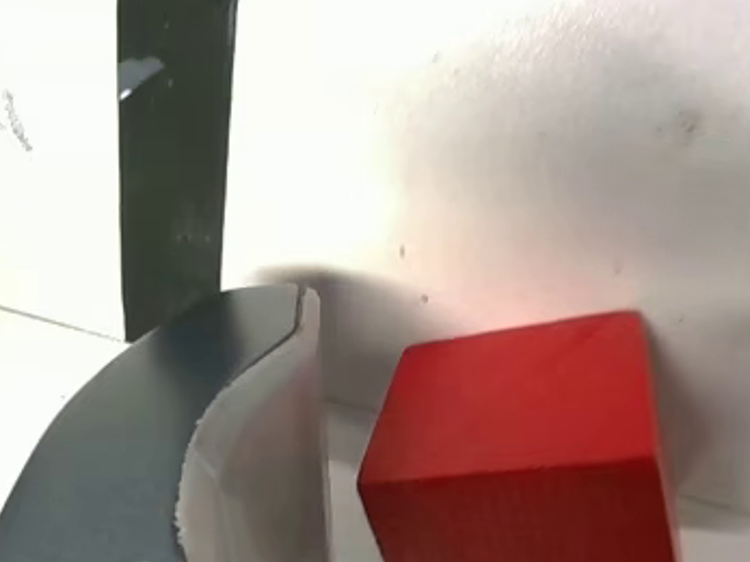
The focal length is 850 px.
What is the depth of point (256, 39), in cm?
13.0
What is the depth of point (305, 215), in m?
0.14
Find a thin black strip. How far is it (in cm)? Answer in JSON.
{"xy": [178, 96], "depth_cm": 13.8}
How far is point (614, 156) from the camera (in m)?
0.12
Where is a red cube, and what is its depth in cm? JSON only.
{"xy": [532, 483], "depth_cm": 11.1}
